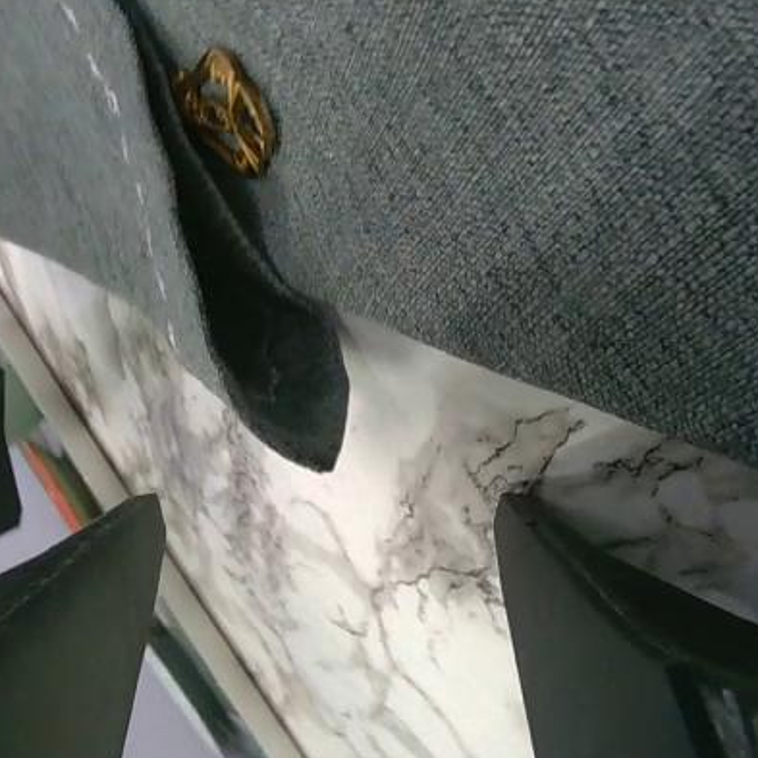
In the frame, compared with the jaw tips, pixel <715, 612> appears lower.
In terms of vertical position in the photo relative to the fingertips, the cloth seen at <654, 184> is further up.
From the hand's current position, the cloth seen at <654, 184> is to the right.
